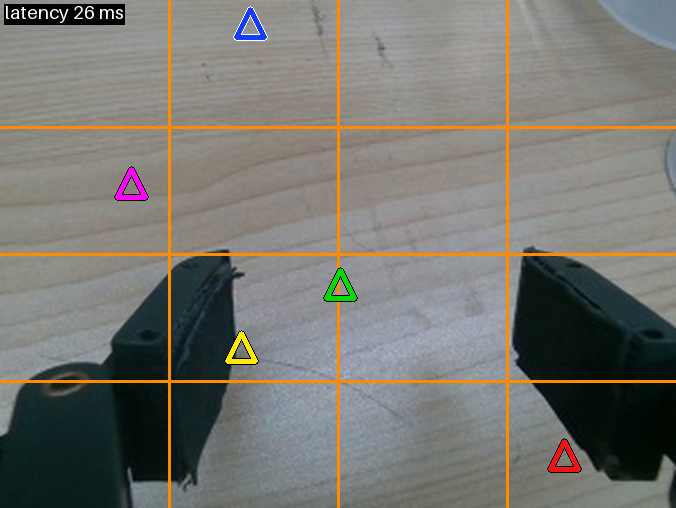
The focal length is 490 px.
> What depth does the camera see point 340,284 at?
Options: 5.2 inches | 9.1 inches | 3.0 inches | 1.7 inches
5.2 inches
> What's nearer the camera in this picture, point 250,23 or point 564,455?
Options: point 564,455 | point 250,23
point 564,455
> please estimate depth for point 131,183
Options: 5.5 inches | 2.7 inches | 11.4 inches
5.5 inches
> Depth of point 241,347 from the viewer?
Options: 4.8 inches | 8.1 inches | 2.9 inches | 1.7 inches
4.8 inches
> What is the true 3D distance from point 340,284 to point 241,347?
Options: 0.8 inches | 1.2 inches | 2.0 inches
1.2 inches
